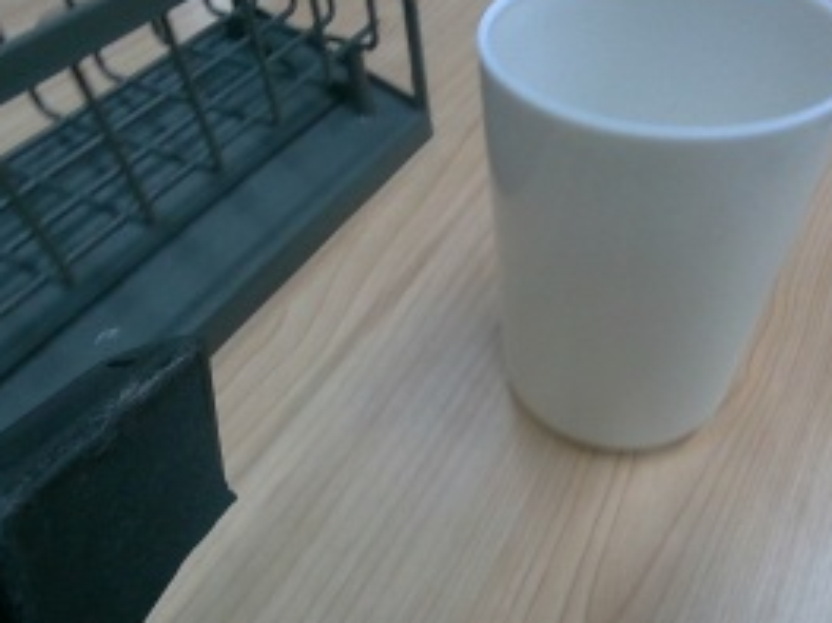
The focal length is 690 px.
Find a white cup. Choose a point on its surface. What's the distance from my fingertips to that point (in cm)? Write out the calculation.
Where the fingertips would meet: at (545, 387), depth ≈ 11.4 cm
White cup: at (675, 71), depth ≈ 16.6 cm
Ahead = object depth - fingertip depth = 16.6 - 11.4 = 5.2 cm
Right of the fingertips ≈ 3.6 cm
Down from the fingertips ≈ -7.3 cm
Straight-line distance = sqrt(ahead^2 + right^2 + down^2) = sqrt(5.2^2 + 3.6^2 + (-7.3)^2) = 9.7 cm
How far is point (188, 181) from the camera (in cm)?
23.0
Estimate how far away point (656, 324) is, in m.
0.145
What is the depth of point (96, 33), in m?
0.155
